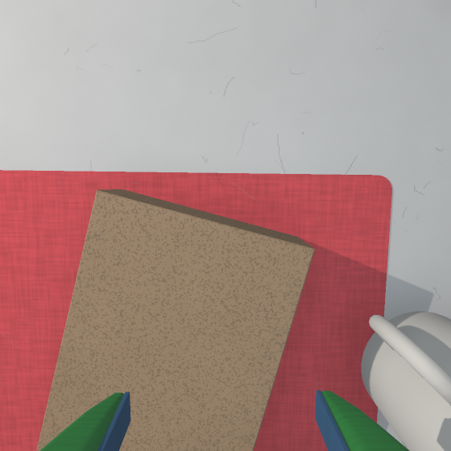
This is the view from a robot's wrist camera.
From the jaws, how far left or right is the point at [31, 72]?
13.0 cm to the left
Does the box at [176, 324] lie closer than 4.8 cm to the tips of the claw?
no
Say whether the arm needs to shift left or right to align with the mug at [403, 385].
right
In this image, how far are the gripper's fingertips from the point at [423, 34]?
approximately 25.9 cm
